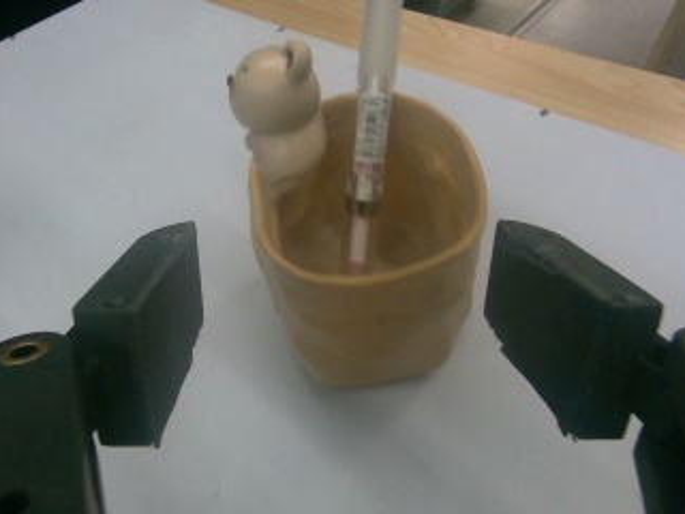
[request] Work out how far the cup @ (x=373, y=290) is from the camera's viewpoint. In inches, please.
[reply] 4
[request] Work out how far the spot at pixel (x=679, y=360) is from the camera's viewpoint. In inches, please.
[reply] 3
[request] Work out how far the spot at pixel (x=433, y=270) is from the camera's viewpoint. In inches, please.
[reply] 4
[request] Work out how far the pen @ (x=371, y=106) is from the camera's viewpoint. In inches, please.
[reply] 6
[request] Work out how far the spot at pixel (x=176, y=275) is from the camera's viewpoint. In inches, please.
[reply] 3
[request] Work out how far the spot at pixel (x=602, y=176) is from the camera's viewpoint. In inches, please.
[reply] 9
